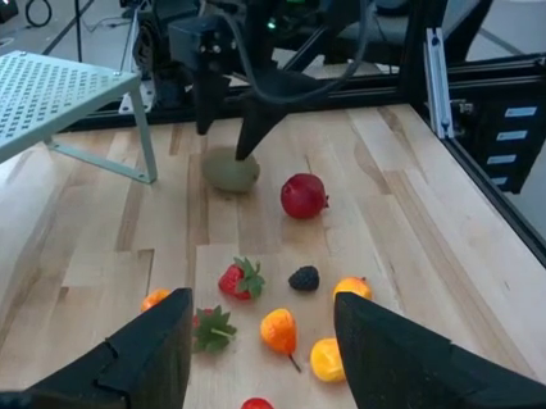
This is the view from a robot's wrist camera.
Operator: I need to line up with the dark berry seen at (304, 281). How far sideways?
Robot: 5.7 centimetres right
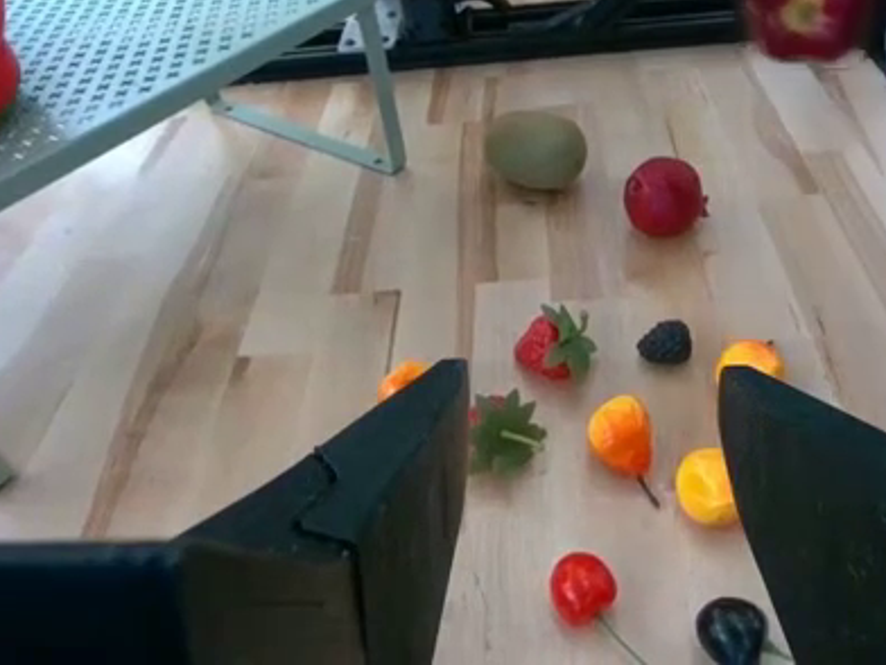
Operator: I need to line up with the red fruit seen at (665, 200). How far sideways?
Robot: 6.8 centimetres right
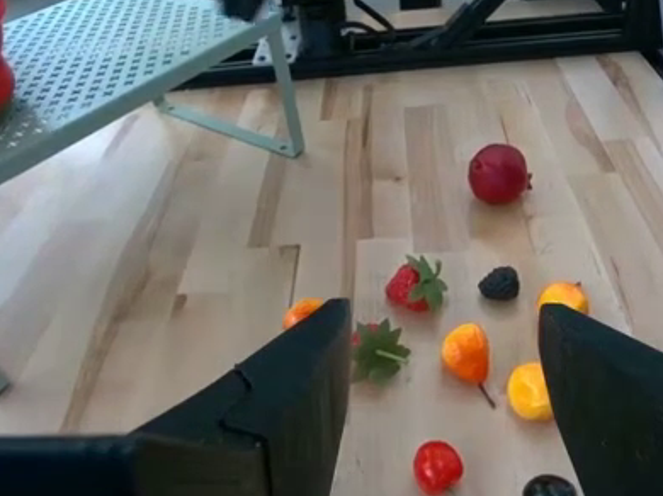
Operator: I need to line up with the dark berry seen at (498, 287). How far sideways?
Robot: 5.7 centimetres right
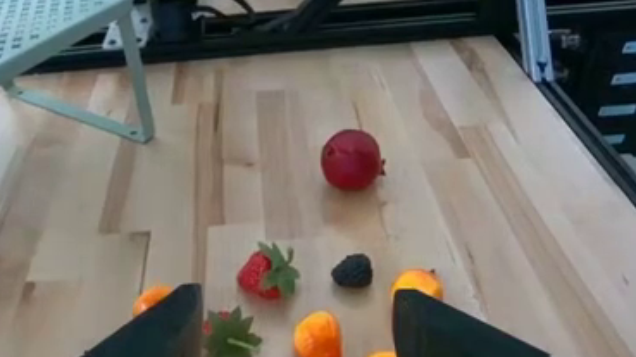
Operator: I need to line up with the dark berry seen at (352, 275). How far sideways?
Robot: 5.7 centimetres right
